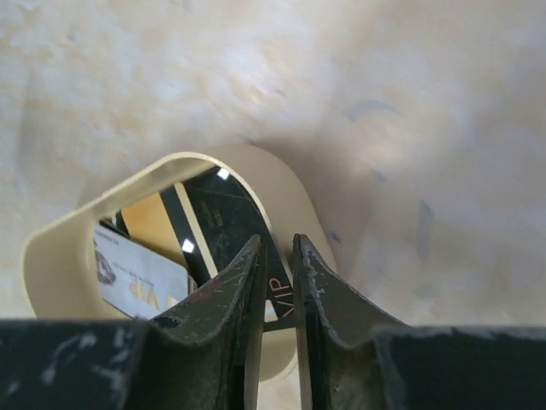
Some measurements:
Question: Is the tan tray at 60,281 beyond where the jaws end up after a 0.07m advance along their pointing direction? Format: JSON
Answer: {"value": false}

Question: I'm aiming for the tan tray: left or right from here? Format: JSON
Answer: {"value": "left"}

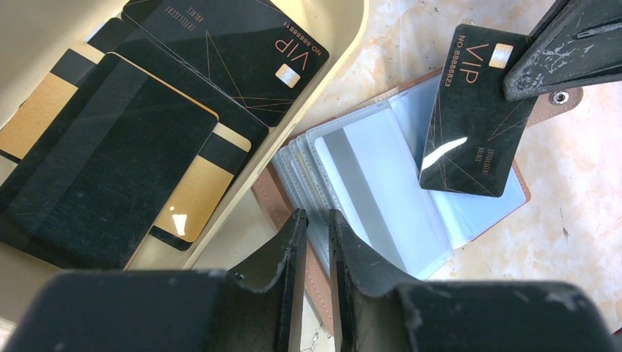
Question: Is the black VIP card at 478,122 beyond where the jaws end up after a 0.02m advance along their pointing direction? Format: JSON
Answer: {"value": true}

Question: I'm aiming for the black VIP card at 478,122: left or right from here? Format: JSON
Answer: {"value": "right"}

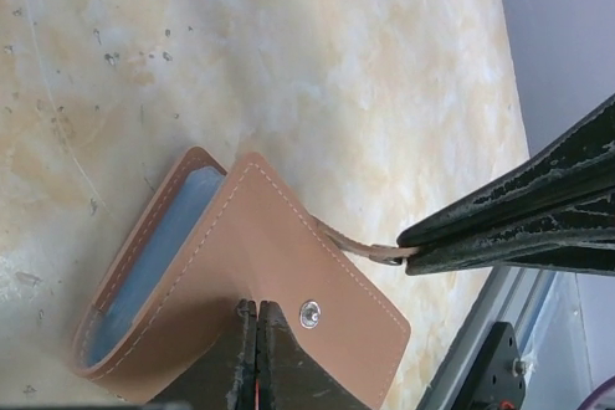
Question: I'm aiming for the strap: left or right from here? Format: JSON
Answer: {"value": "right"}

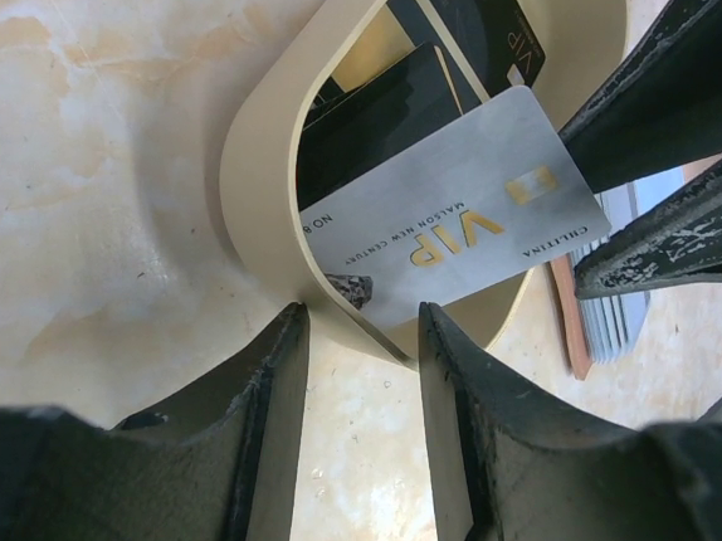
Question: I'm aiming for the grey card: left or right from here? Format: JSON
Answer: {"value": "right"}

